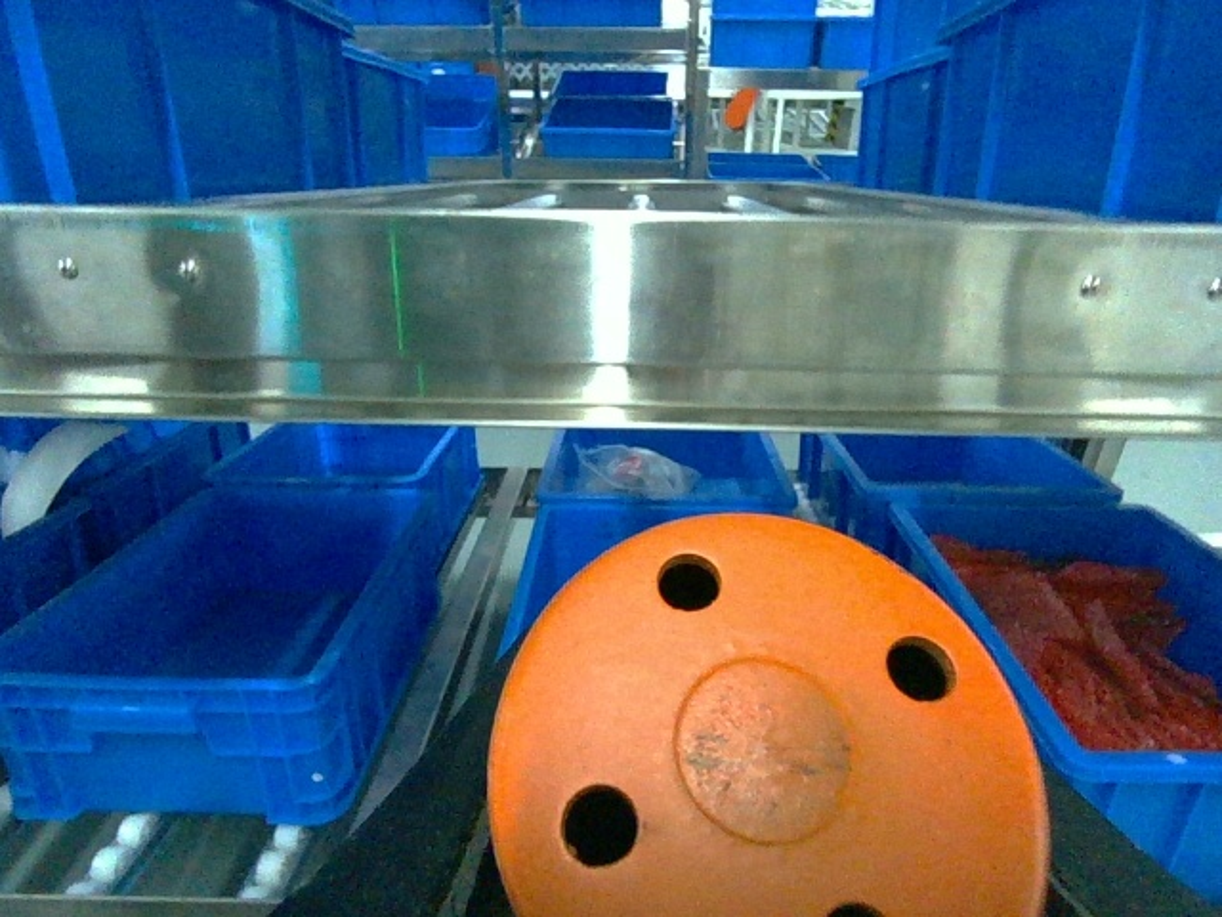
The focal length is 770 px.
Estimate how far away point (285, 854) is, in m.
0.679
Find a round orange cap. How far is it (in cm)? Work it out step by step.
Position in the image: (764, 734)
Endpoints: (499, 716), (1020, 716)
Apparent size = 1020 − 499 = 521 px
Physical size ≈ 4.5 cm
Distance from the camera = focal length × physical size ÷ apparent size = 770 × 4.5 ÷ 521 = 6.7 cm
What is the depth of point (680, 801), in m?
0.063
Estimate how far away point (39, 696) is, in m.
0.643
